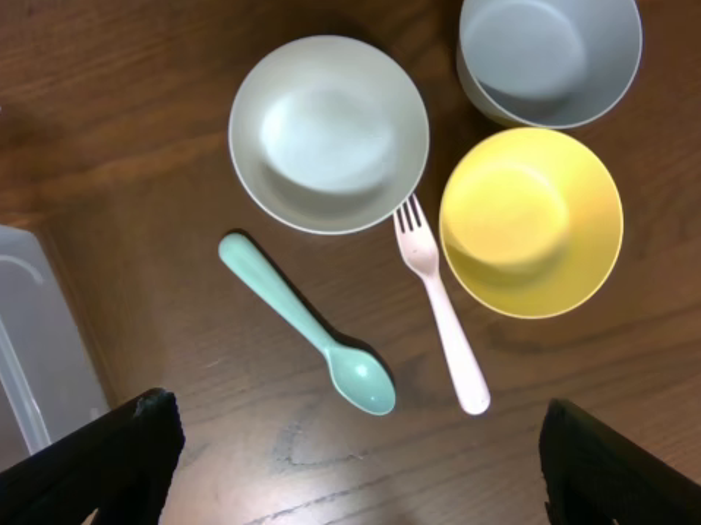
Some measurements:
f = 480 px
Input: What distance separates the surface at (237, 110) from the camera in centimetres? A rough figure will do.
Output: 29
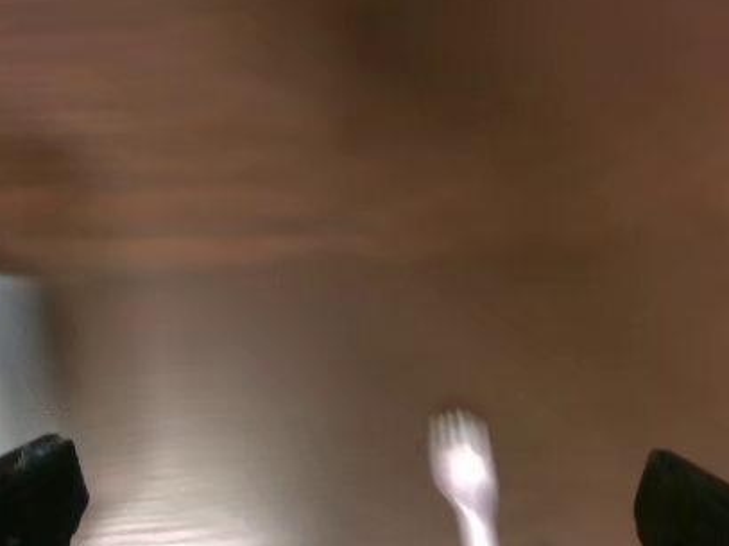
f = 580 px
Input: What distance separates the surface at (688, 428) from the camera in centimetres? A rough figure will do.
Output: 35
